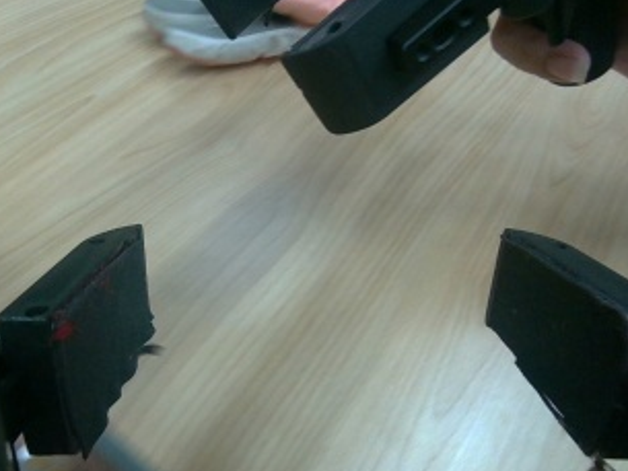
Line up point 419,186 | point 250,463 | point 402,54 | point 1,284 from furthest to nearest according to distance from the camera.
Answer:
1. point 419,186
2. point 1,284
3. point 250,463
4. point 402,54

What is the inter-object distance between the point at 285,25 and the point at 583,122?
23.8 centimetres

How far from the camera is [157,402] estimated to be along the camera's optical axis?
0.632 feet

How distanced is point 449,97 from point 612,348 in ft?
1.011

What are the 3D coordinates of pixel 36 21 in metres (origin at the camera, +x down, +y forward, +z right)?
(-0.165, 0.325, -0.214)

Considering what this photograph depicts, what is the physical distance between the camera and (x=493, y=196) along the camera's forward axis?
298 millimetres

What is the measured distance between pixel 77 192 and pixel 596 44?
0.251m

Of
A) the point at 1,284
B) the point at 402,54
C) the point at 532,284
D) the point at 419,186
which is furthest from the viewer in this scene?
the point at 419,186

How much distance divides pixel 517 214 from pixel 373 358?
0.142 m

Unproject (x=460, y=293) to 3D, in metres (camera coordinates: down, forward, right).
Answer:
(0.032, 0.252, 0.080)

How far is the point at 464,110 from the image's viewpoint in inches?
13.49

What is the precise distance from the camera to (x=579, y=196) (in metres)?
0.311

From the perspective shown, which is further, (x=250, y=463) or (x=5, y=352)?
(x=250, y=463)

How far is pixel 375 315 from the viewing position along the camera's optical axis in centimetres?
23.6

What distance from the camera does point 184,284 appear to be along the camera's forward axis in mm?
226

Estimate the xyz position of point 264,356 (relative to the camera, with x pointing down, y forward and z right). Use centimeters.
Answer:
(5.8, 21.3, -2.4)

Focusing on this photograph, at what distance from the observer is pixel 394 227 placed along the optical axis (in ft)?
0.886

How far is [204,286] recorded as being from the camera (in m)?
0.227

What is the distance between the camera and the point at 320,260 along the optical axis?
248 millimetres

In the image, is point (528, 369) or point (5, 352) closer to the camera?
point (5, 352)

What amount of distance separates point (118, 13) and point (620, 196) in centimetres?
39.5

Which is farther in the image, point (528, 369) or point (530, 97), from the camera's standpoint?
point (530, 97)

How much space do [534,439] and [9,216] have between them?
289 mm
